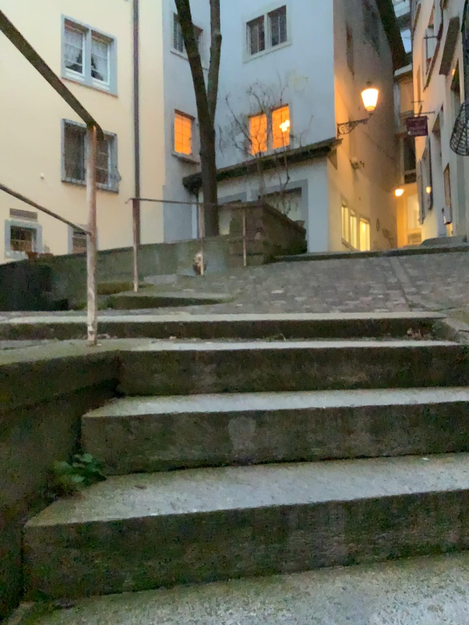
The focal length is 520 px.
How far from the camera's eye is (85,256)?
1.99m

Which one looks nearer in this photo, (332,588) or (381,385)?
(332,588)

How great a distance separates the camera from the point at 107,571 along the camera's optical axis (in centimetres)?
120

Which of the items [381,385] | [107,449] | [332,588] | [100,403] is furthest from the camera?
[381,385]

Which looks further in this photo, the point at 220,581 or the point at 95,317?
the point at 95,317

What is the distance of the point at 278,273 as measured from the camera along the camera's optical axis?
4.59 m

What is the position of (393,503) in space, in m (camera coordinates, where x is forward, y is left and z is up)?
(1.38, -0.42, -0.52)

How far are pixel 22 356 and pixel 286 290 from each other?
8.39ft

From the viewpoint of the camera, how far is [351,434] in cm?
170

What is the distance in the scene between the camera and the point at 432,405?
1810 millimetres

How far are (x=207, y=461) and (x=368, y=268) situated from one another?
10.8ft

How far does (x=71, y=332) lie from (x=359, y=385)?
1187mm

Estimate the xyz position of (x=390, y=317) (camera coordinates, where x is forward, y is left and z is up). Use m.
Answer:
(2.71, -0.82, -0.06)

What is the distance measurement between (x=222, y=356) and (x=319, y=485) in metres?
0.72

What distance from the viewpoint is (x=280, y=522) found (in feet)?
4.27

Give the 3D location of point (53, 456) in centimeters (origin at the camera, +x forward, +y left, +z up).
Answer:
(138, 48, -40)

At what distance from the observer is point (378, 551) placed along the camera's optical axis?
136cm

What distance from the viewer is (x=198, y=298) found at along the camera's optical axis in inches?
154

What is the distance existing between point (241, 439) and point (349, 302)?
5.87ft

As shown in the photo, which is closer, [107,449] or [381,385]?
[107,449]

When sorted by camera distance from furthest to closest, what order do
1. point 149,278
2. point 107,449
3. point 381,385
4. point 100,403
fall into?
1. point 149,278
2. point 381,385
3. point 100,403
4. point 107,449

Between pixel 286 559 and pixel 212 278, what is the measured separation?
11.4 ft

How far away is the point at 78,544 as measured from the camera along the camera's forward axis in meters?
1.20
